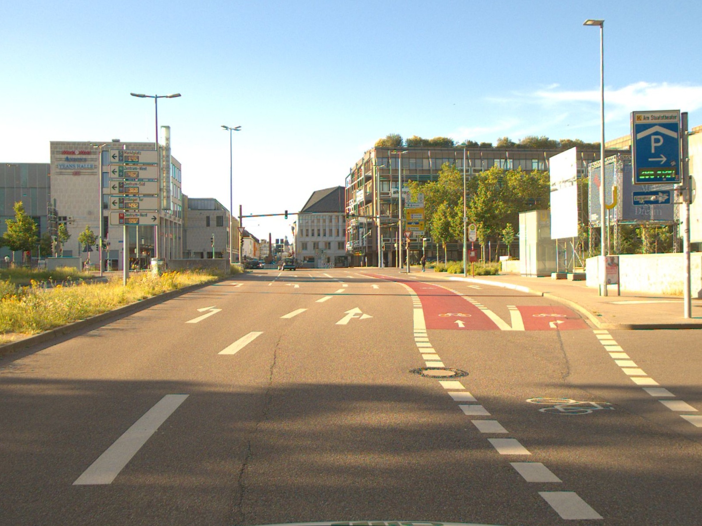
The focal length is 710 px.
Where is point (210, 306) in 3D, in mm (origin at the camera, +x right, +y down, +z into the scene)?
(-3902, 1149, 19696)

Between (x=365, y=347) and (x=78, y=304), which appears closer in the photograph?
(x=365, y=347)

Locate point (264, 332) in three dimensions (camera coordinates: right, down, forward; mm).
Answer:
(-1658, 1262, 13585)

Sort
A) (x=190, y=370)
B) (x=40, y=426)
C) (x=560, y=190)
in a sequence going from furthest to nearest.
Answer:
1. (x=560, y=190)
2. (x=190, y=370)
3. (x=40, y=426)

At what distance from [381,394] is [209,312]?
10.4 m

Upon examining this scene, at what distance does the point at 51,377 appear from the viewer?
342 inches

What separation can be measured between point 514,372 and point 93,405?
5.26 meters

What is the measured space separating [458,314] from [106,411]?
11421 millimetres

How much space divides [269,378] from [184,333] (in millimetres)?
5049

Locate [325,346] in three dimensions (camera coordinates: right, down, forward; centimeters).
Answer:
(-42, 131, 1161)

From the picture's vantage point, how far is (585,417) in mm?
6930

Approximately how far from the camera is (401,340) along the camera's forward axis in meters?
12.4

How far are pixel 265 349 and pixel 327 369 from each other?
77.7 inches

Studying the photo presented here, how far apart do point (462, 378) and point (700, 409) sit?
278 cm

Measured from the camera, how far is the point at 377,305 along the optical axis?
20.4 meters

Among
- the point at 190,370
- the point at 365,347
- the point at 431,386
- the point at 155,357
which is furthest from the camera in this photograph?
the point at 365,347

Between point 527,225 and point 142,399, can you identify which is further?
point 527,225

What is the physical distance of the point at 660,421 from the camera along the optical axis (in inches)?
267

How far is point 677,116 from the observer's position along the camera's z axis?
15164 millimetres

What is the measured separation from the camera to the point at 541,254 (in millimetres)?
49104

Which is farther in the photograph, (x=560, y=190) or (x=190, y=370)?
(x=560, y=190)

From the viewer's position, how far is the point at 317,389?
8093mm

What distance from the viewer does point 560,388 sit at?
8.31 m
